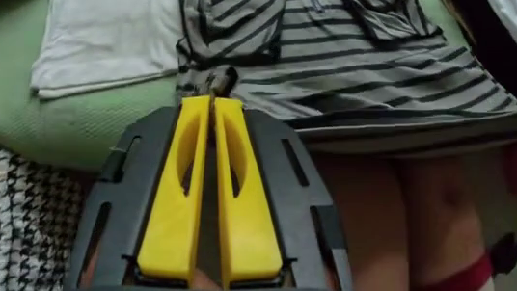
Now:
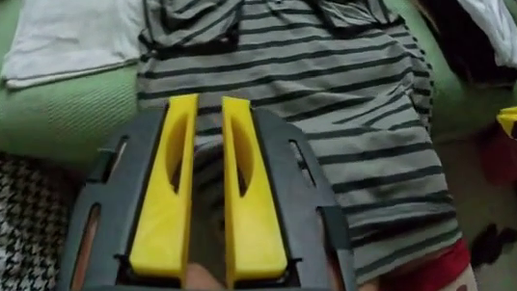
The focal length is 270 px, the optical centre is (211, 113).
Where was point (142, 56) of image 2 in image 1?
[180, 67]
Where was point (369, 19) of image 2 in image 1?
[410, 30]
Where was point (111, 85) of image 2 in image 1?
[149, 97]
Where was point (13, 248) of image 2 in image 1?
[46, 255]
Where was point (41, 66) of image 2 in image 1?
[74, 74]
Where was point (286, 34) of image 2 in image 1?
[329, 45]
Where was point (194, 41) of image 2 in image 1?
[235, 53]
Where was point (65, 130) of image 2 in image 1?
[102, 143]
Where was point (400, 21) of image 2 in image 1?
[439, 32]
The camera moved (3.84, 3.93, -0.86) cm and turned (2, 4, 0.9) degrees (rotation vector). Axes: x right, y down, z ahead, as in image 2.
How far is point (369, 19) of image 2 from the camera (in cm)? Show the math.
Match in image 1: (410, 30)
Lens distortion: too large to triangulate
Estimated depth ≈ 52.3 cm
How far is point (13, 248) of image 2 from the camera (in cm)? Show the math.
Match in image 1: (46, 255)
Lens distortion: too large to triangulate
Estimated depth ≈ 41.0 cm
